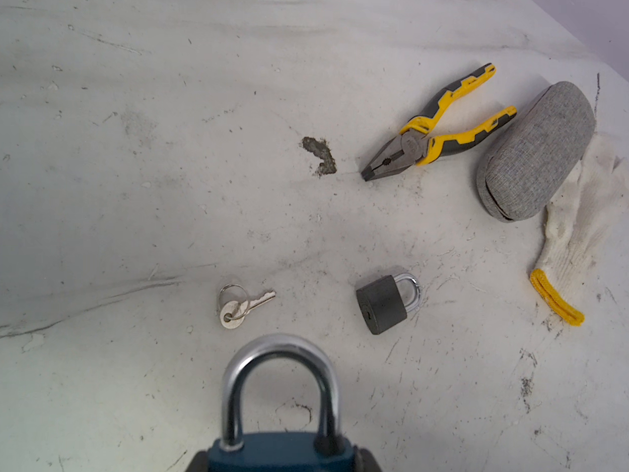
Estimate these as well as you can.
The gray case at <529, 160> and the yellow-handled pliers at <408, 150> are 11cm apart.
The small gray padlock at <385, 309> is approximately 3cm in width.
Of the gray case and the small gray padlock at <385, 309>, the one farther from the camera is the gray case.
